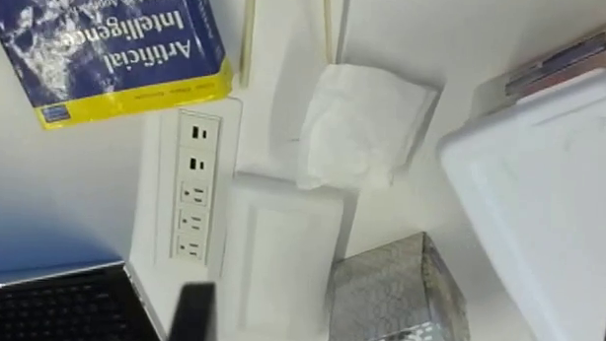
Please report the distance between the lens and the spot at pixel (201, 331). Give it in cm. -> I'd say 13.1 cm.
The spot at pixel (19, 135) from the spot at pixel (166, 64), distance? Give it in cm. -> Roughly 24.9 cm in a straight line.
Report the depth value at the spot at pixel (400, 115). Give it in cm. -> Its depth is about 67.7 cm.
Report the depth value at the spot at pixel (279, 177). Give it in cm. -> About 75.9 cm from the camera.
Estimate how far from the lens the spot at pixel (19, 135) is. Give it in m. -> 0.789 m or so.
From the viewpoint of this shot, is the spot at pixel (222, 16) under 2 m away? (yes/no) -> Yes
